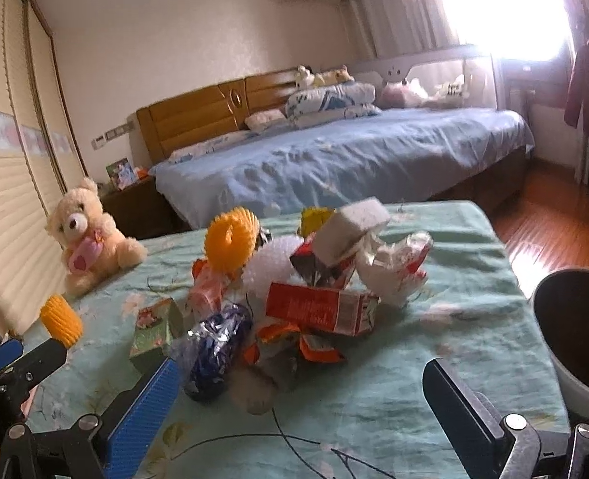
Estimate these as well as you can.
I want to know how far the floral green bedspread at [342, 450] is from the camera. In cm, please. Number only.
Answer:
14.5
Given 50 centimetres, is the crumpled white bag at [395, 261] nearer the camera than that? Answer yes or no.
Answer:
Yes.
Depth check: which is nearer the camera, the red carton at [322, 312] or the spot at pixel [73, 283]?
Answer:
red carton at [322, 312]
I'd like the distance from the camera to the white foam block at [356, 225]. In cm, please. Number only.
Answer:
22.6
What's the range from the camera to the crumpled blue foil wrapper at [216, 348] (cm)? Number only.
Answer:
21.5
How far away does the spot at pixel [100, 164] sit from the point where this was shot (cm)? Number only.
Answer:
194.9
